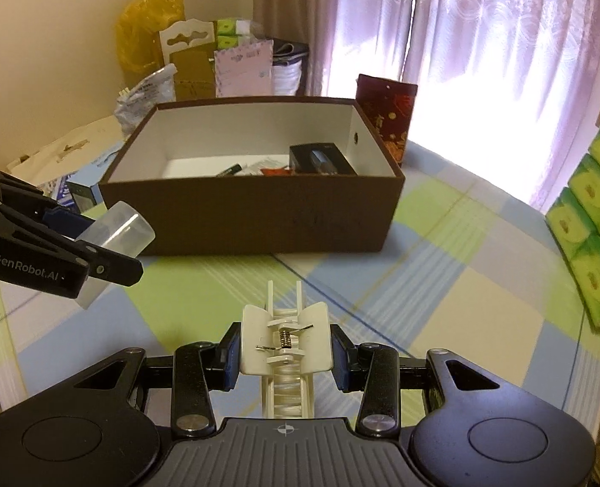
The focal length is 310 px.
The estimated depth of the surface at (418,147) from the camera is 64.0 cm.
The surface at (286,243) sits 38.2 cm from the camera.
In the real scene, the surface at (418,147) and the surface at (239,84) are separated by 88.9 cm, point to point.
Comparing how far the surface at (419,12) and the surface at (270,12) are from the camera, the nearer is the surface at (419,12).
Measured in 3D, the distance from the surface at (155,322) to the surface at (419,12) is 148.7 cm.
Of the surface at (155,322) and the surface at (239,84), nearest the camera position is the surface at (155,322).
